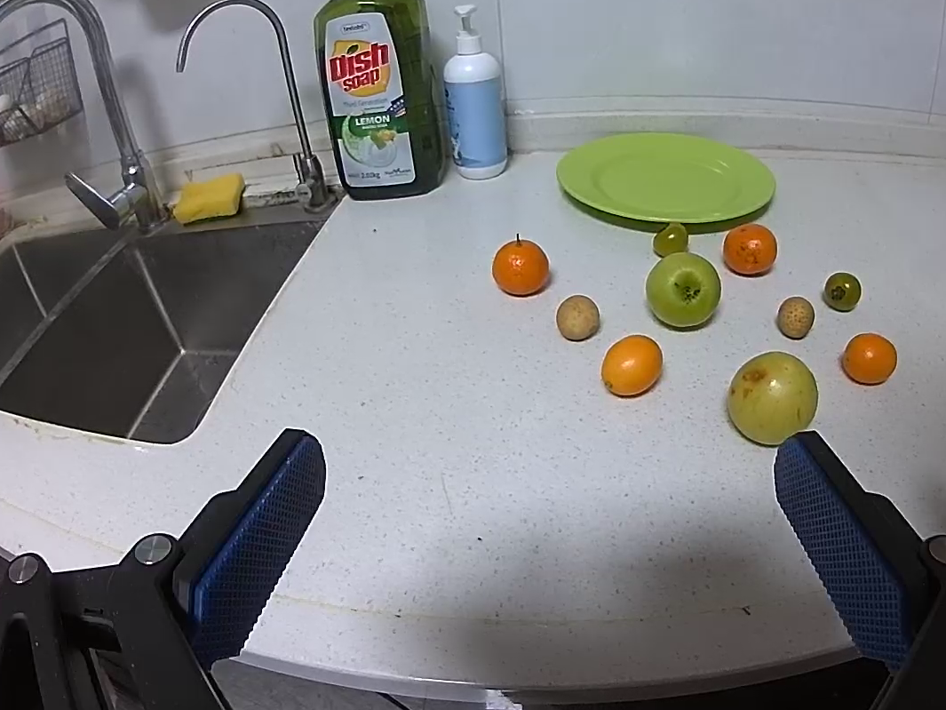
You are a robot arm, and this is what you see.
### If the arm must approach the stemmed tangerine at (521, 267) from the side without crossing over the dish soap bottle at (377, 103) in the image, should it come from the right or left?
right

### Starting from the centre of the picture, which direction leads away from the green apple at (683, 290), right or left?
left

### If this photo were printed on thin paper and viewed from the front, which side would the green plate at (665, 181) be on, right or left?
right

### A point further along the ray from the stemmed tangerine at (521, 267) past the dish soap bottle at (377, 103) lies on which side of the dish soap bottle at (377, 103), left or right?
left

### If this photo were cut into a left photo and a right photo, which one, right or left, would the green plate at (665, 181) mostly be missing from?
left

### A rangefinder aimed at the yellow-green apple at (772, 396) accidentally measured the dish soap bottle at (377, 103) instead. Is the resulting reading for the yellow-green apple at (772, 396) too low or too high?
too high

